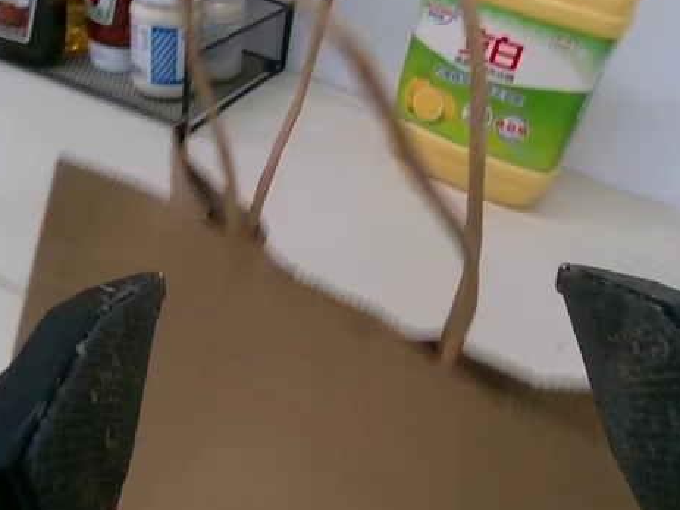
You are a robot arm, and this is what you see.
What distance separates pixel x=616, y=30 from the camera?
404 millimeters
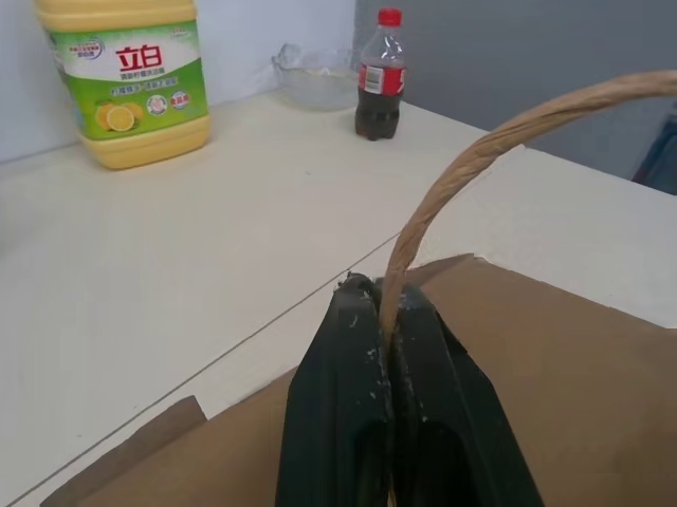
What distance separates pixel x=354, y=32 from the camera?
793 millimeters
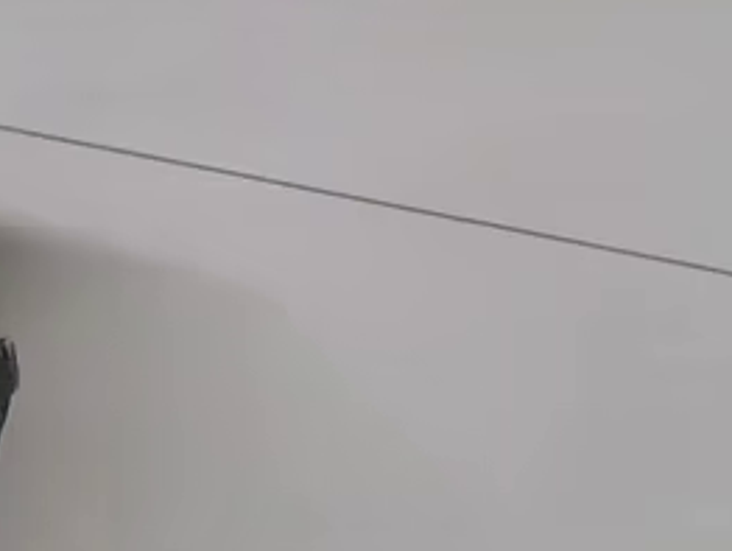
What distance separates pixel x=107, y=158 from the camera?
299 millimeters
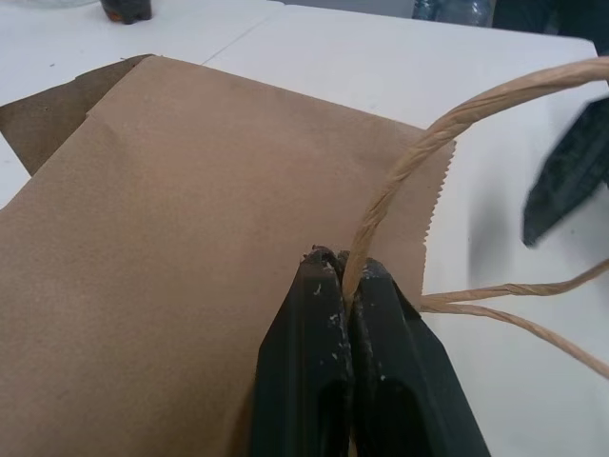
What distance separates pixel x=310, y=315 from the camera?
65 millimeters
